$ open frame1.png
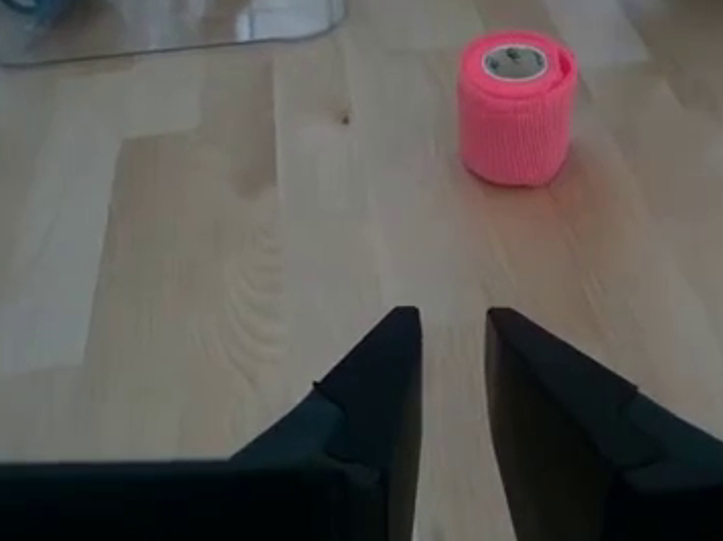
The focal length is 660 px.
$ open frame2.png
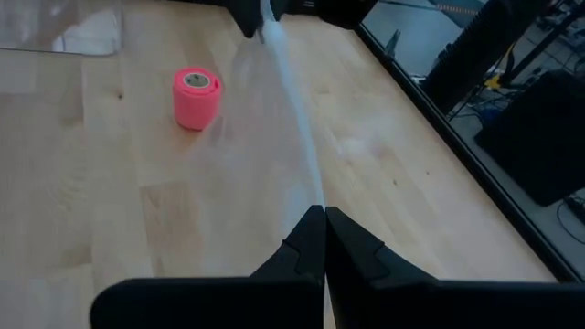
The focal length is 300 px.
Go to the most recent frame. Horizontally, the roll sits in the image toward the left.
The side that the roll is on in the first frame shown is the right.
